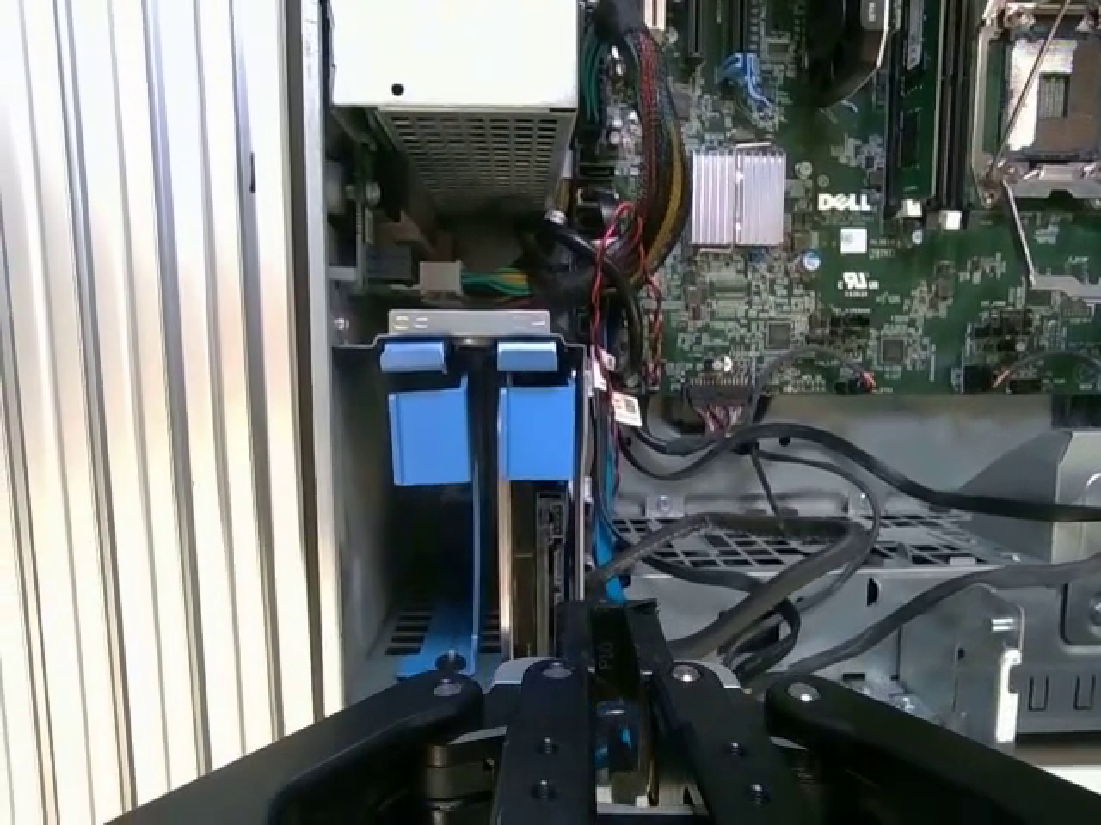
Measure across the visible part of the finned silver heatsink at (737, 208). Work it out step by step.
Actual span ≈ 4.6 cm
Edge pixels: (737, 146), (737, 246)
Span in pixels = 246 − 146 = 100 px
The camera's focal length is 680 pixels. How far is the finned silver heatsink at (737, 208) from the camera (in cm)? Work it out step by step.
Depth = focal length × actual span / span in pixels = 680 × 4.6 / 100 = 31.3 cm
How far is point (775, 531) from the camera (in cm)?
31.6
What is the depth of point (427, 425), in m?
0.19
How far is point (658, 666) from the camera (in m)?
0.12
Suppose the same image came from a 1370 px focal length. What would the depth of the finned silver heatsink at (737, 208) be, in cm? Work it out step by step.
Depth = focal length × actual span / span in pixels = 1370 × 4.6 / 100 = 63.0 cm
